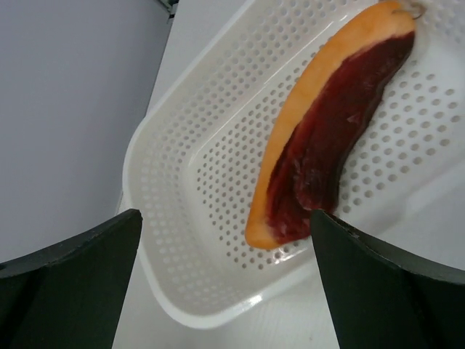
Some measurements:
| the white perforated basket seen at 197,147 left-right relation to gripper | left |
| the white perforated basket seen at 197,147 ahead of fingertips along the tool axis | 19.6 cm |
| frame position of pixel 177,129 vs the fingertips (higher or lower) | higher |
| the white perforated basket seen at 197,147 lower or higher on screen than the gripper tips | higher |
